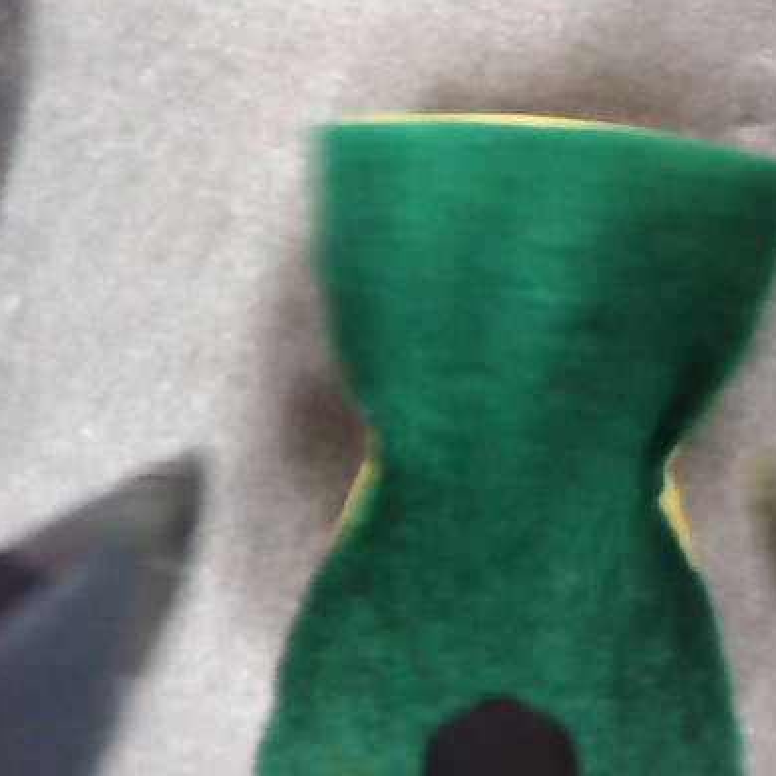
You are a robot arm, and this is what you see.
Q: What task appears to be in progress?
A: The gripper appears to be positioned to pick up or handle a green, hourglass-shaped item.
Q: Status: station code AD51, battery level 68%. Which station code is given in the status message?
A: AD51
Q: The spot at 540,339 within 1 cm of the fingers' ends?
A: no
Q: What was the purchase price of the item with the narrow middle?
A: The price cannot be determined from the photo.
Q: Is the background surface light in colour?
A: Yes, it is light.
